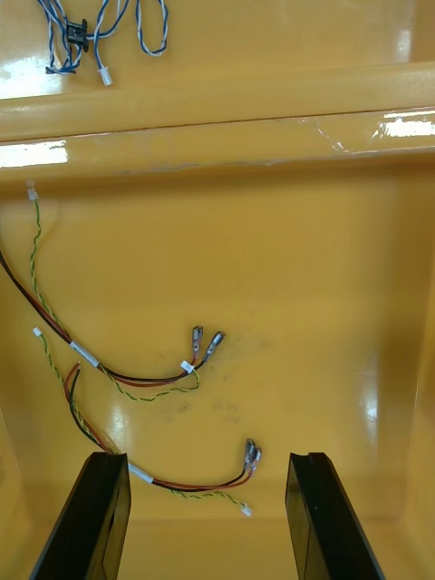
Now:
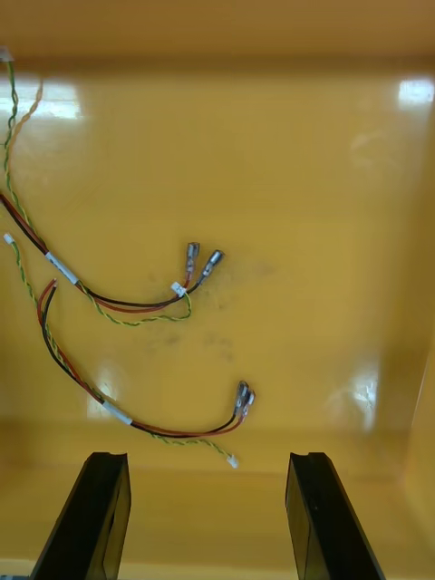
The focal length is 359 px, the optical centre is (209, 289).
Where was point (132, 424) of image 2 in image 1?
[153, 482]
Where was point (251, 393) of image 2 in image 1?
[258, 450]
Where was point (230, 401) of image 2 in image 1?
[239, 458]
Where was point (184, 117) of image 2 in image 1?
[183, 226]
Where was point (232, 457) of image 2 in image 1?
[245, 506]
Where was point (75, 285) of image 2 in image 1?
[97, 367]
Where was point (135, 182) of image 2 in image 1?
[144, 280]
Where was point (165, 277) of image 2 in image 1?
[174, 356]
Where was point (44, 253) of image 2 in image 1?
[69, 342]
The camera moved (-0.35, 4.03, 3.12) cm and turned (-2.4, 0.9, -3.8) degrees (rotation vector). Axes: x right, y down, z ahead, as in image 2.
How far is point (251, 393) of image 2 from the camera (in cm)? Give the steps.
In image 1: (258, 450)
Lens distortion: small
Corrected for the turn = (258, 450) rotated by (2.4, -0.9, 3.8) degrees = (241, 435)
Parallax in y = 435 − 393 = 42 px
Pixels from centre = 435 − 289 = 146 px
Depth = (focal length × move down − pixels from centre × move ahead) / parallax = (359 × 4.03 − 146 × 3.12) / 42 = (1446.77 − 455.52) / 42 = 991.25 / 42 = 23.6 cm
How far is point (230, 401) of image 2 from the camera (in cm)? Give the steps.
In image 1: (239, 458)
Lens distortion: small
Corrected for the turn = (239, 458) rotated by (2.4, -0.9, 3.8) degrees = (222, 441)
Parallax in y = 441 − 401 = 40 px
Pixels from centre = 441 − 289 = 152 px
Depth = (focal length × move down − pixels from centre × move ahead) / parallax = (359 × 4.03 − 152 × 3.12) / 40 = (1446.77 − 474.24) / 40 = 972.53 / 40 = 24.3 cm
